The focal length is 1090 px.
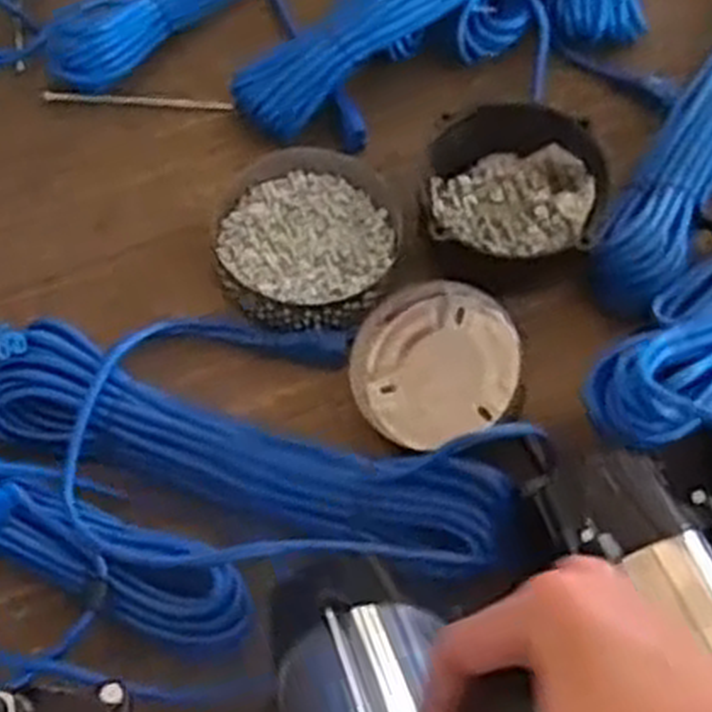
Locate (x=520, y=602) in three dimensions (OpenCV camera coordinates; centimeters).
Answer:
(5.3, 8.1, 36.9)

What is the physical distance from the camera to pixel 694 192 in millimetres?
819

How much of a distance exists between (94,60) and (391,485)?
0.428 metres

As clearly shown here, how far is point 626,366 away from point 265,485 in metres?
0.229

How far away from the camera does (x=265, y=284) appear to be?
2.568ft

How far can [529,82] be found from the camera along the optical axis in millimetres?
893

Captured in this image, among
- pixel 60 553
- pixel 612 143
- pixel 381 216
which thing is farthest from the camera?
pixel 612 143

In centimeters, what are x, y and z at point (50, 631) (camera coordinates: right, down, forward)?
(-19.0, 17.1, 66.2)

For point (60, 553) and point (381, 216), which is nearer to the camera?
point (60, 553)

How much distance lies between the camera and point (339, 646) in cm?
49.9

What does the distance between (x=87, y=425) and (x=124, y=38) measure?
347 millimetres

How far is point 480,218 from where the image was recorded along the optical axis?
81.9 centimetres

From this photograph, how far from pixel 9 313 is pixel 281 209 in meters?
0.215

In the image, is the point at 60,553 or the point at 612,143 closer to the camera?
the point at 60,553

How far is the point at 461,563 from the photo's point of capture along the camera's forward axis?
2.172ft

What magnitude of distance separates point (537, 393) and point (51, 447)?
1.109ft

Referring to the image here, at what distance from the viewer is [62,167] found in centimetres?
85.0

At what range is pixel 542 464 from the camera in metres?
0.711

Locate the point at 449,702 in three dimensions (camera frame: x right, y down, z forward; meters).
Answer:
(0.031, 0.120, 0.385)

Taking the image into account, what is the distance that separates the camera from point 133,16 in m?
0.869

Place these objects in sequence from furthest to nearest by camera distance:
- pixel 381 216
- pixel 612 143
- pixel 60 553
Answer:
pixel 612 143 > pixel 381 216 > pixel 60 553

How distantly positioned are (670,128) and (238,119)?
330 millimetres
